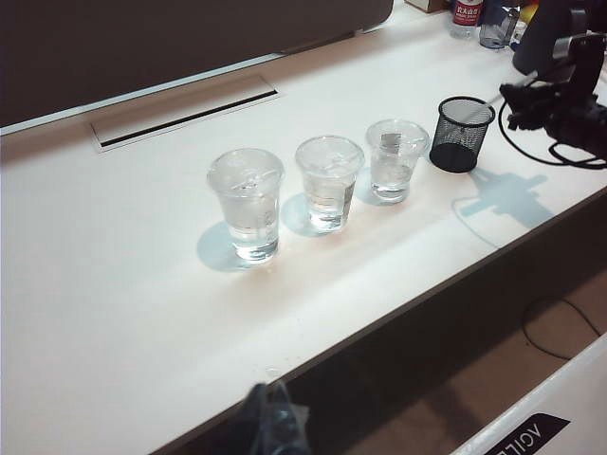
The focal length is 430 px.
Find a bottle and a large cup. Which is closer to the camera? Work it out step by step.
Bottle: at (460, 27), depth ~ 111.2 cm
Large cup: at (245, 175), depth ~ 53.9 cm
Comparison: 53.9 < 111.2
Closer: large cup
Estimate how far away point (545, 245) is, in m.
1.82
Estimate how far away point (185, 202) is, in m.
0.71
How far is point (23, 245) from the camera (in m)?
0.65
